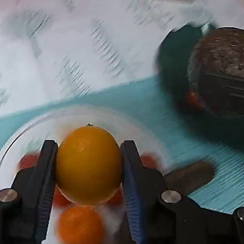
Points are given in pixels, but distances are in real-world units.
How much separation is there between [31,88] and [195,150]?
0.733ft

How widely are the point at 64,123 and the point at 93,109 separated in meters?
0.04

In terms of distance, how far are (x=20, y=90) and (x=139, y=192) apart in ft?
0.89

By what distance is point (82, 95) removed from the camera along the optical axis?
0.32m

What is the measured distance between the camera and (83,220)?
213mm

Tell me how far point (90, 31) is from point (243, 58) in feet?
0.98

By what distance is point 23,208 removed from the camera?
0.252 ft

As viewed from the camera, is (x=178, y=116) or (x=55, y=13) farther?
(x=55, y=13)

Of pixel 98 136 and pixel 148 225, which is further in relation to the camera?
pixel 98 136

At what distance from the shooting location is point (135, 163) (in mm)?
105

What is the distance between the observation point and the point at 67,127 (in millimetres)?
296

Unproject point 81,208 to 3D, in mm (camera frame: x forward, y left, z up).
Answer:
(221, 34, -80)

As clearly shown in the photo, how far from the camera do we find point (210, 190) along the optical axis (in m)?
0.28

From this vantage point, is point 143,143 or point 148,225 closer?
point 148,225

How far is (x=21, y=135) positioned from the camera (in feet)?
0.92

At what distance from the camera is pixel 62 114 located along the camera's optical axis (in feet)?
1.00

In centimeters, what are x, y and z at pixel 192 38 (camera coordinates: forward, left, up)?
(39.4, -11.9, 13.3)
